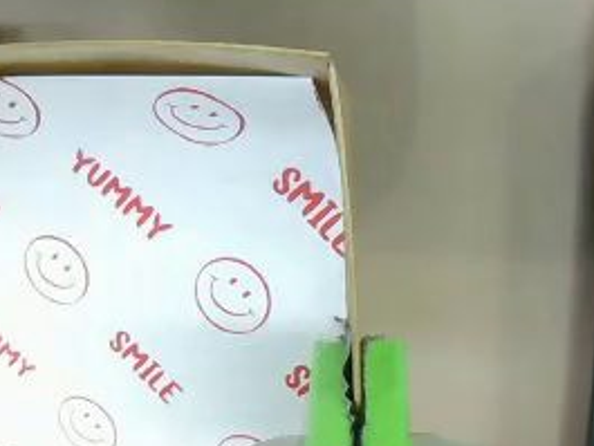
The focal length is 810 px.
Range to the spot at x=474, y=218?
Roughly 34.4 centimeters.
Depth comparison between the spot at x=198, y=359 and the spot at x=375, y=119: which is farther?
The spot at x=375, y=119.
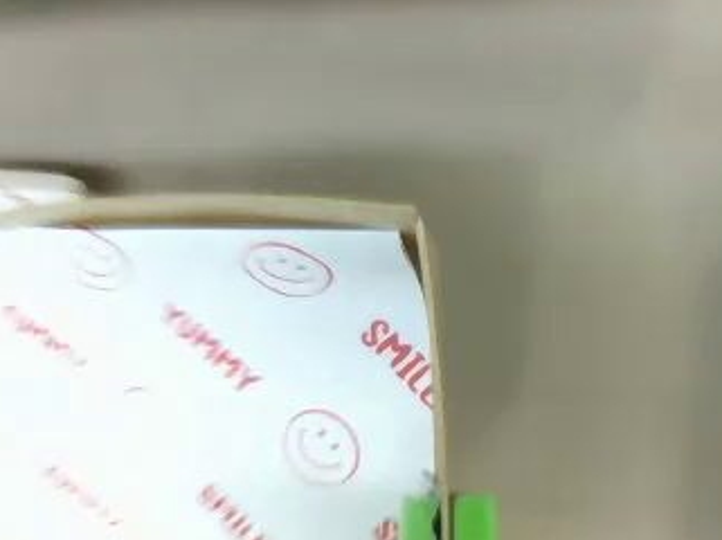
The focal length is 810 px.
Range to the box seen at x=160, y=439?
Roughly 16.3 centimeters.
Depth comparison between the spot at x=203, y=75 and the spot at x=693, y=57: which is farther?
The spot at x=203, y=75.
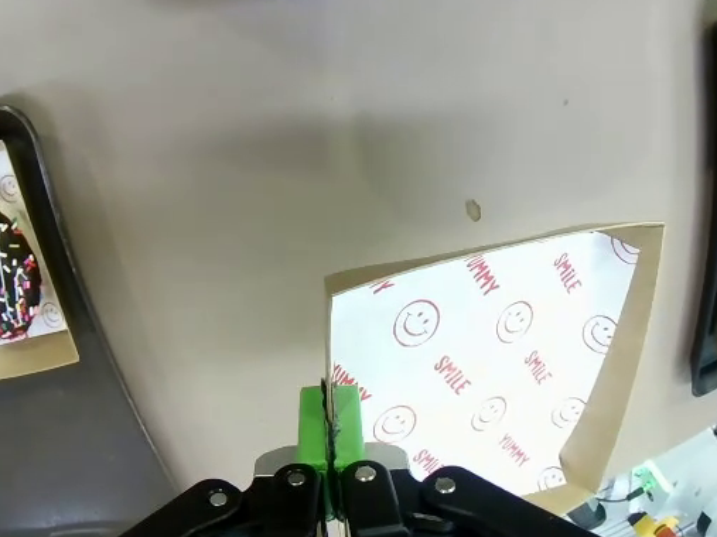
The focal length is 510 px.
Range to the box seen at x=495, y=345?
Roughly 17.1 centimeters.
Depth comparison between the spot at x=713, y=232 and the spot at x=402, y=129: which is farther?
The spot at x=713, y=232.
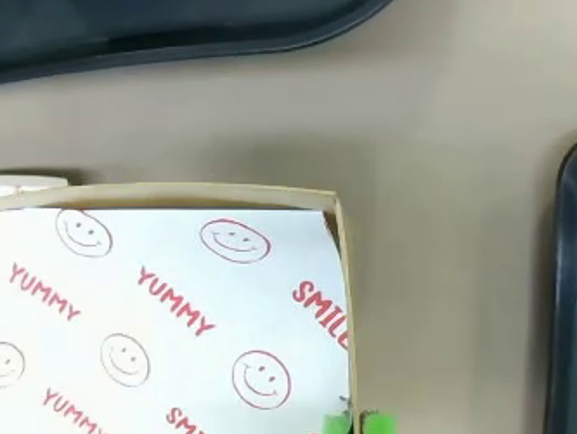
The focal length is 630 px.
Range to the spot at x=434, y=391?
Roughly 33.8 centimeters.
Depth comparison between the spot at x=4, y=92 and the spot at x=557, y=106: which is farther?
The spot at x=4, y=92.
